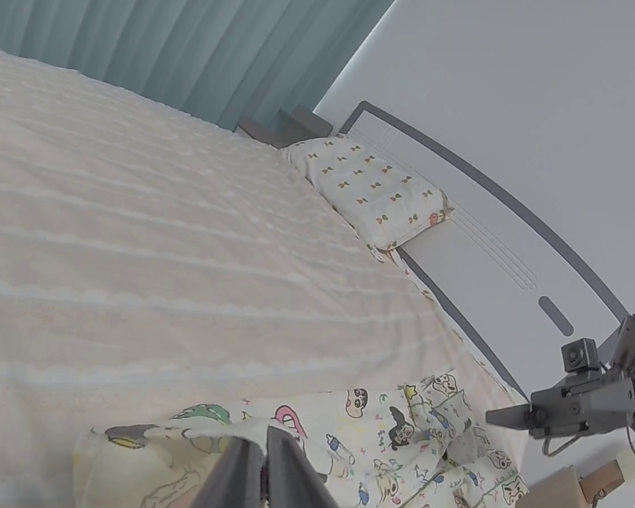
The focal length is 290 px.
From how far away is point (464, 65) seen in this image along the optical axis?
1.142 meters

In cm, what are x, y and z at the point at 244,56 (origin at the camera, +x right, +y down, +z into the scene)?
(-31.0, -95.5, 122.9)

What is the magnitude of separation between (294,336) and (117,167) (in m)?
0.379

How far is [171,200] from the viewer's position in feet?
1.374

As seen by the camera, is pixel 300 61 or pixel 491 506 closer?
pixel 491 506

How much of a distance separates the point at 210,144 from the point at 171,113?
0.224 meters

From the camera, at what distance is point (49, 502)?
81mm

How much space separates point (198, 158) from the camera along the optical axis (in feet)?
2.068

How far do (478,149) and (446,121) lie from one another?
198 mm

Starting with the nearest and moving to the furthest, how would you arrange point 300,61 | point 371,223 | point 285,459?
1. point 285,459
2. point 371,223
3. point 300,61

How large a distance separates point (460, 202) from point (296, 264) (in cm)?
84.6

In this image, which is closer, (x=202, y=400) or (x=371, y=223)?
(x=202, y=400)

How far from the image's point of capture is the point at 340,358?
37.6cm

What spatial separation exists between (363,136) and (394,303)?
3.280 feet

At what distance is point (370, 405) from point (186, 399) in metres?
0.225

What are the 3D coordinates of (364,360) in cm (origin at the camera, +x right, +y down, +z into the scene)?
(7.1, 15.3, 41.3)

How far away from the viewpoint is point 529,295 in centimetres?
88.5

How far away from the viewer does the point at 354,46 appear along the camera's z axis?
1509 mm

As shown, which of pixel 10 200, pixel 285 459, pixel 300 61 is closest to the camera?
pixel 285 459

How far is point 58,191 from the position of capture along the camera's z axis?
0.266 m

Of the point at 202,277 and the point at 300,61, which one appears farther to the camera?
the point at 300,61

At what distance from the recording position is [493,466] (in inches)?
13.51

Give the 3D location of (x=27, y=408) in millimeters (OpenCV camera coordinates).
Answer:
(-175, 94, 109)
